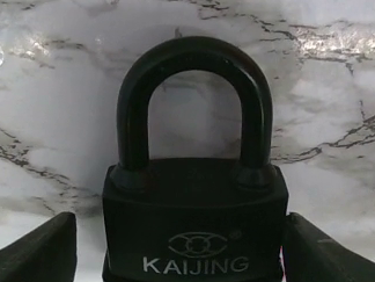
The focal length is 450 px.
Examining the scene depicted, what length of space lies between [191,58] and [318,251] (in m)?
0.056

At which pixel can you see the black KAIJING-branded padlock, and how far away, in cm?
[195, 231], 12.3 cm

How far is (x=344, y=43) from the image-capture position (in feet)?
0.404

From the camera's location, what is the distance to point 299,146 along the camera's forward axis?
0.141 metres

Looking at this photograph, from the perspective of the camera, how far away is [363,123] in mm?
137

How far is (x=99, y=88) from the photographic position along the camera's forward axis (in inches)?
5.11

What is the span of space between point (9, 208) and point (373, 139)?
0.398ft

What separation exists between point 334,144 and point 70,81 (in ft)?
0.269

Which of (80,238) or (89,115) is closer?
(89,115)

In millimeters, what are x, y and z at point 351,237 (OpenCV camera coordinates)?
(61, 35, 164)

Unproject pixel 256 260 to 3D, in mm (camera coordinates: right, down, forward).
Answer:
(20, 35, 130)

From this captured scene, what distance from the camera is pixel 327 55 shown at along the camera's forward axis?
0.125 m

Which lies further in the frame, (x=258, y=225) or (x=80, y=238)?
(x=80, y=238)

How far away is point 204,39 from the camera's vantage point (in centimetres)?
11.6

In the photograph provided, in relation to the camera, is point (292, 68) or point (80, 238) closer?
point (292, 68)

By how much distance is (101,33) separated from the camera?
0.121 m

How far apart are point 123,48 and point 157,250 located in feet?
0.184

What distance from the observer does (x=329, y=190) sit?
0.496 ft
